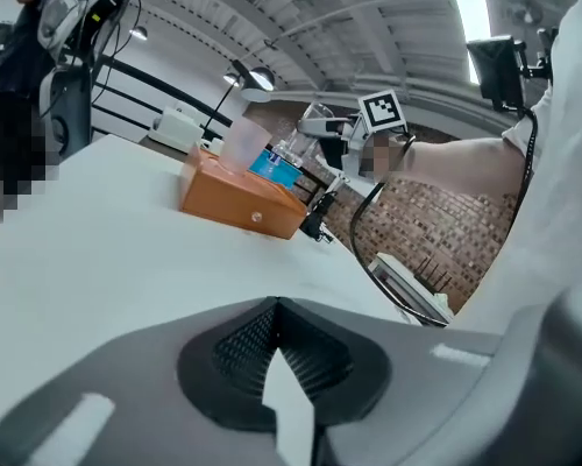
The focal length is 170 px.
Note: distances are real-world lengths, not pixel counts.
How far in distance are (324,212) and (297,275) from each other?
0.951 feet

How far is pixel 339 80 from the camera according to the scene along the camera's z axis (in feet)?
9.188

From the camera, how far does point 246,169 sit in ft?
1.037

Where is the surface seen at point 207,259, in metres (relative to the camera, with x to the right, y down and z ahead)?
(-0.097, 0.033, 0.195)

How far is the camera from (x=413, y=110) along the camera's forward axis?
6.028 feet

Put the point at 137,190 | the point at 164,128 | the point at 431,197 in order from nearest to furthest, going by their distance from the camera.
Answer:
the point at 137,190
the point at 164,128
the point at 431,197

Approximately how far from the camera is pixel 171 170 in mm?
307

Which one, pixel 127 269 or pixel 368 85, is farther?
pixel 368 85

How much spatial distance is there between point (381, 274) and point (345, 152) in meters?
1.260

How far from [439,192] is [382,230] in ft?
2.588

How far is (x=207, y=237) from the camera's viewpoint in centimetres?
22.6

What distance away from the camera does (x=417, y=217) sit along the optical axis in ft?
5.843

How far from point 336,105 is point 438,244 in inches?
113.44

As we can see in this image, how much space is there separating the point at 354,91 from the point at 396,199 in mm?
2183

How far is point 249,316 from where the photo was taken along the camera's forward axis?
86 mm

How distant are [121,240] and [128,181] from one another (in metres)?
0.130

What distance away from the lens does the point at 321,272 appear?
0.366 meters

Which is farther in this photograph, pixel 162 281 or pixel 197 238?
pixel 197 238

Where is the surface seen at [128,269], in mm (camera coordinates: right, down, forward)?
(-137, 36, 116)

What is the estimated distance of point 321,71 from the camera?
2.768 m

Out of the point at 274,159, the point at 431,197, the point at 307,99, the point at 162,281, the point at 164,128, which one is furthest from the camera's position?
the point at 307,99

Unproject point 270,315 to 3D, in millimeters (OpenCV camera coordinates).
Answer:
(-11, 49, 100)

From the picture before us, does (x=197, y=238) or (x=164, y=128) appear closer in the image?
(x=197, y=238)
